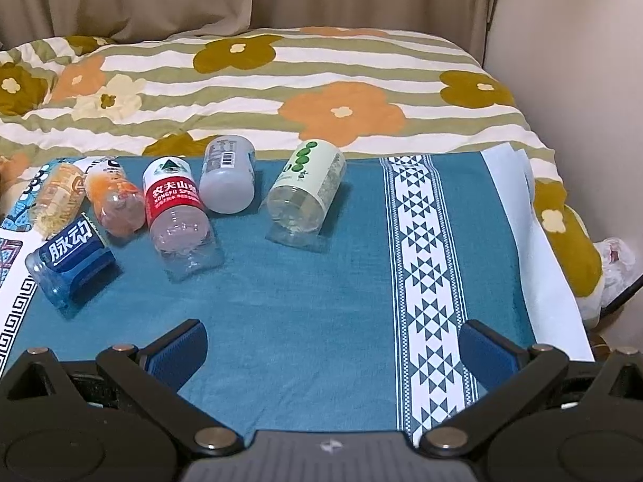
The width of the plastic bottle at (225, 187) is 0.056 m.
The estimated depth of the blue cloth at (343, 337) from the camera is 0.337 m.
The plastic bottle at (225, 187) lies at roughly 0.399 m from the camera.
